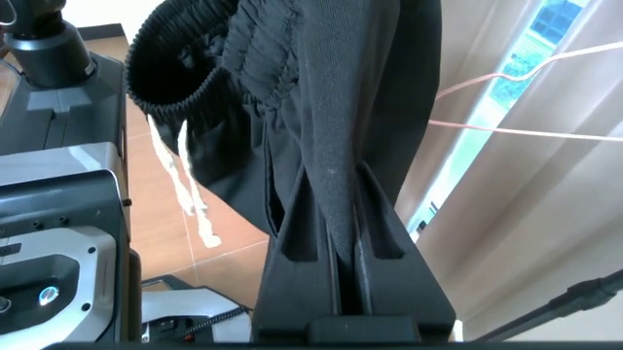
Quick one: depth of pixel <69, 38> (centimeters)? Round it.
43

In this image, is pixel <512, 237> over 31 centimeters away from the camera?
yes

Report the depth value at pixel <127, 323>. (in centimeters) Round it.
33

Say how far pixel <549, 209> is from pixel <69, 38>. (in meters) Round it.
0.91

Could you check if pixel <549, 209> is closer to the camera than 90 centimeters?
yes

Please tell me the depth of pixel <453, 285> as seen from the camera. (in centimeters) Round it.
102

